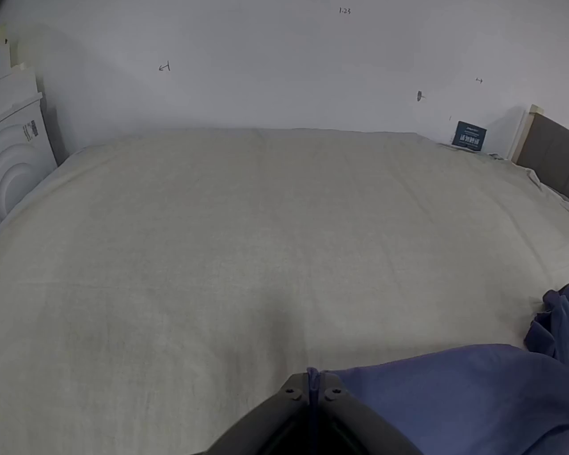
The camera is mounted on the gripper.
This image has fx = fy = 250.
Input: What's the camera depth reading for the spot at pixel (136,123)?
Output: Looking through the camera, the spot at pixel (136,123) is about 91 centimeters away.
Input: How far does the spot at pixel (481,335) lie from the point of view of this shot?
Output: The camera's distance to the spot at pixel (481,335) comes out to 23 centimeters.
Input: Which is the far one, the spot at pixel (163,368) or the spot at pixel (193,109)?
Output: Between the spot at pixel (163,368) and the spot at pixel (193,109), the more distant from the lens is the spot at pixel (193,109).
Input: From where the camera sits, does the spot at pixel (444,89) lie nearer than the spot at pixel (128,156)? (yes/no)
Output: no
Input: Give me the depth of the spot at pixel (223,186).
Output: Seen from the camera, the spot at pixel (223,186) lies at a depth of 49 centimeters.
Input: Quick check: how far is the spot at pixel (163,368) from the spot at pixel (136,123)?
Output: The 3D distance between the spot at pixel (163,368) and the spot at pixel (136,123) comes to 105 centimeters.
